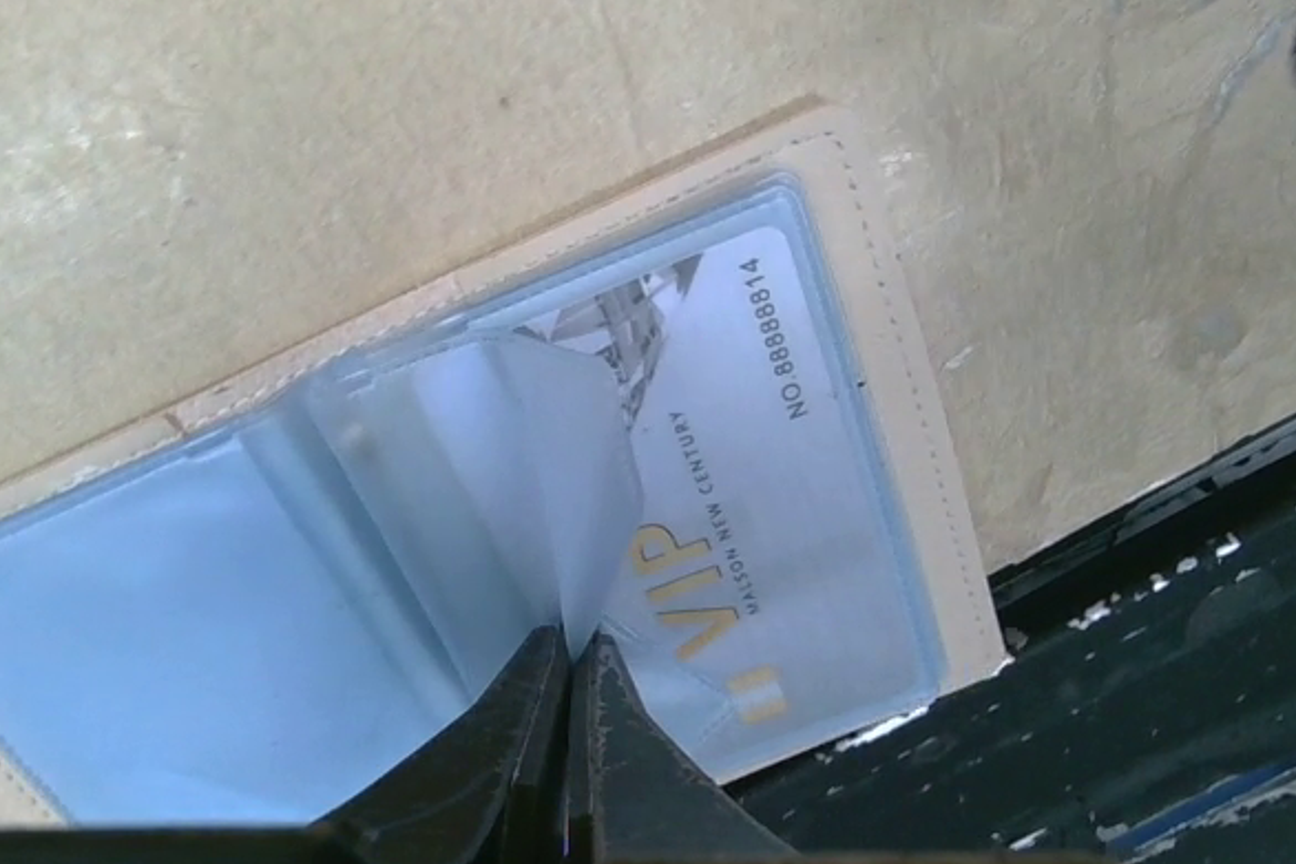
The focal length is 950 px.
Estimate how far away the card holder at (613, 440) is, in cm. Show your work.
Actual size ≈ 16.0 cm
Opposite edges: (25, 799), (929, 376)
Size in pixels = √((929 − 25)² + (799 − 376)²) = 998 px
Depth = focal length × actual size ÷ size in pixels = 950 × 16.0 ÷ 998 = 15.2 cm
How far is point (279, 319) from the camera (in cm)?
12.9
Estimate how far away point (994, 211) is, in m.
0.14
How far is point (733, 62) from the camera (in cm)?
12.5
